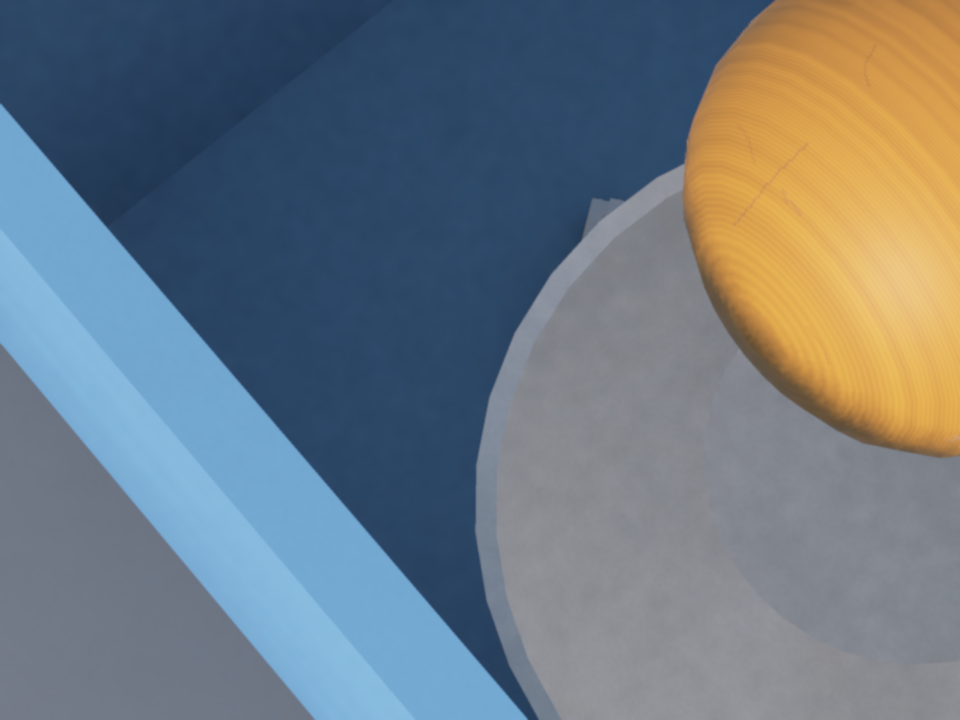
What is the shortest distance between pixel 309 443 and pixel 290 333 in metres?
0.021

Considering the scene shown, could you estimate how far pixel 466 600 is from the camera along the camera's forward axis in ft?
1.697

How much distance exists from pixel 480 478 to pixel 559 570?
0.023 m

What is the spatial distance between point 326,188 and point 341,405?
0.042 m

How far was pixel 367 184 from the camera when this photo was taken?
53.9 cm

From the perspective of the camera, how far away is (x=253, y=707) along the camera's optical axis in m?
0.516

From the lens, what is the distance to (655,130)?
0.540m

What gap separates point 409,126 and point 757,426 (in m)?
0.137

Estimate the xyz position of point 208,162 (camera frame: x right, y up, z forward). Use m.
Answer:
(-0.051, 0.037, 0.540)

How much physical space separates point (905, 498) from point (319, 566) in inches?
5.86

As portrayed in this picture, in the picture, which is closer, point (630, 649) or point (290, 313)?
point (630, 649)

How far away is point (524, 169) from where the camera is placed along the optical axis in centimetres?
53.9

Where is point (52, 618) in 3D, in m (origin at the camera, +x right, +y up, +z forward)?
(-0.077, -0.047, 0.521)

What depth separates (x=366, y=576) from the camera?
0.978 ft

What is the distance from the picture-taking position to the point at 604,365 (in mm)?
416

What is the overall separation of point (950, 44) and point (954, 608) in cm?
13.1

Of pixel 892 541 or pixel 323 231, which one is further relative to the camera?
pixel 323 231

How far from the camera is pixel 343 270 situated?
0.534 m

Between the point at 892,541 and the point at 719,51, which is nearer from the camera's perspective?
the point at 892,541

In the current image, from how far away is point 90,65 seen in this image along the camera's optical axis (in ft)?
1.554

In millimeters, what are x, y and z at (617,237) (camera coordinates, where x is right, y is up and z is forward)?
(19, 17, 393)
